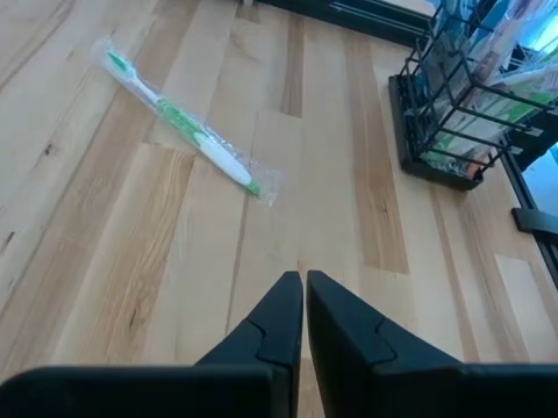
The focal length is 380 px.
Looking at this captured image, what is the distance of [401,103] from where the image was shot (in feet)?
1.337

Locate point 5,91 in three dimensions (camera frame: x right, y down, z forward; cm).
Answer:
(-21.4, -9.2, 28.7)

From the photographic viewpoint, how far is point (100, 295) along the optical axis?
0.711 ft

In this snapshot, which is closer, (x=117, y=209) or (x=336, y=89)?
(x=117, y=209)

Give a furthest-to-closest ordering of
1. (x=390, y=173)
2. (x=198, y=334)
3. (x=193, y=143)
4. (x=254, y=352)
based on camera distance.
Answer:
(x=390, y=173)
(x=193, y=143)
(x=198, y=334)
(x=254, y=352)

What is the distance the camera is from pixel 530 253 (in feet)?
1.112

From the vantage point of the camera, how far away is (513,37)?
252 millimetres

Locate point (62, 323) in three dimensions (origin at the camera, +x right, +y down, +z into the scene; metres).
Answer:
(-0.119, 0.063, 0.202)

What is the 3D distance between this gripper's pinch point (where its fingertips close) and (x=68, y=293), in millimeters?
167

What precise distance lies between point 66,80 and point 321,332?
1.064ft

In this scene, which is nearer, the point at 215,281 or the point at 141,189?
the point at 215,281

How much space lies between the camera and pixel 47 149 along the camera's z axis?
267mm

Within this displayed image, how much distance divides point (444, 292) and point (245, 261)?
6.05 inches

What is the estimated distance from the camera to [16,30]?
332mm

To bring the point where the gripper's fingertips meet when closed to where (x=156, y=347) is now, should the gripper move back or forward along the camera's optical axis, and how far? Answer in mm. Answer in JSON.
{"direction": "forward", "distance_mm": 98}

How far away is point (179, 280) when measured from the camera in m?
0.235

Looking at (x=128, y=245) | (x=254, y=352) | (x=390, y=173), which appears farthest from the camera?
(x=390, y=173)

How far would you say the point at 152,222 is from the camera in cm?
25.4

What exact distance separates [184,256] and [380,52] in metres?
0.389

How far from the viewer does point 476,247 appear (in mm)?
324

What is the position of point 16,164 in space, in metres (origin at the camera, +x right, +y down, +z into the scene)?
(-0.180, -0.031, 0.253)

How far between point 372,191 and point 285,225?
95 mm

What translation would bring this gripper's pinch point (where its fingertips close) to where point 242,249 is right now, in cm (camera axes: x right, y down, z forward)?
(-3.4, 0.8, 15.2)

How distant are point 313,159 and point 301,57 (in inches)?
6.40

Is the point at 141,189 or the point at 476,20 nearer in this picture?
the point at 141,189

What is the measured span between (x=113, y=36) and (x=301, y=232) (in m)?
0.271

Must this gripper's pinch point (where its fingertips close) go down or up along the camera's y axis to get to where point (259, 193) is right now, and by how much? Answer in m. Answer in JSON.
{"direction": "up", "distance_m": 0.032}
